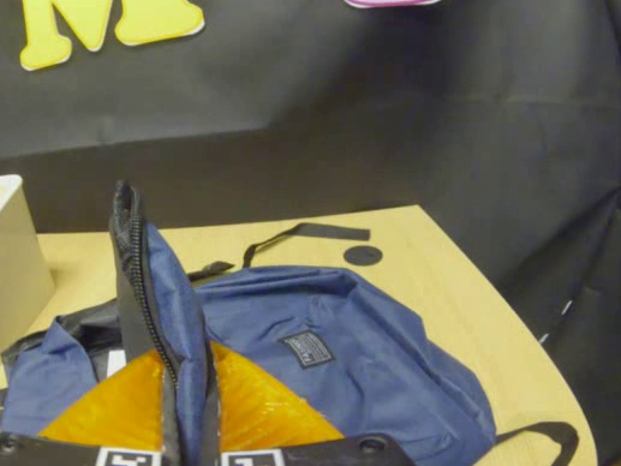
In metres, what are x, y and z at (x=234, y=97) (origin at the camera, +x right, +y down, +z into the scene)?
(-0.103, -0.227, 0.545)

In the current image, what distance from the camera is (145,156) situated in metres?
0.581

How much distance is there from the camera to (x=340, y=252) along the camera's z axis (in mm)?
571

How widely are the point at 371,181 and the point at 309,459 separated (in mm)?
602

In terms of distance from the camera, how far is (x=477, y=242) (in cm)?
65.6

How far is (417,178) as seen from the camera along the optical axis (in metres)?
0.645

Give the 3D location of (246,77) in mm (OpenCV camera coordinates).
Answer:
(-82, -258, 532)

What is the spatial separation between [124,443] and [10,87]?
757mm

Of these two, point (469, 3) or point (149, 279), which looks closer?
point (149, 279)

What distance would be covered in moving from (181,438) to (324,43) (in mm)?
560

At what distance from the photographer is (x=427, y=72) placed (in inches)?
21.00

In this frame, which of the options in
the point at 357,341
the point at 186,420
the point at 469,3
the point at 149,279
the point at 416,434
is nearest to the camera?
the point at 186,420

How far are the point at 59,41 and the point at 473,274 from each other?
2.510 feet

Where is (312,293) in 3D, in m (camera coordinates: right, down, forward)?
(0.005, 0.072, 0.420)

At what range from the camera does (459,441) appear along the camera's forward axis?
24.2 cm

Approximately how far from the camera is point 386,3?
0.469 m

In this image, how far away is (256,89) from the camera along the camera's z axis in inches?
21.26

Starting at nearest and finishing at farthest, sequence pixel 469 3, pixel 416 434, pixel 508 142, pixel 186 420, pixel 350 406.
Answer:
pixel 186 420, pixel 416 434, pixel 350 406, pixel 469 3, pixel 508 142

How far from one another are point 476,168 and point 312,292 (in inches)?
14.92

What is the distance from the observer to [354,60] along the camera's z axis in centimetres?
52.1

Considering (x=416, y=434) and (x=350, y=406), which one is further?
(x=350, y=406)

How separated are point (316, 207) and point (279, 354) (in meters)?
0.362

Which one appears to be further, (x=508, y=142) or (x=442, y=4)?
(x=508, y=142)
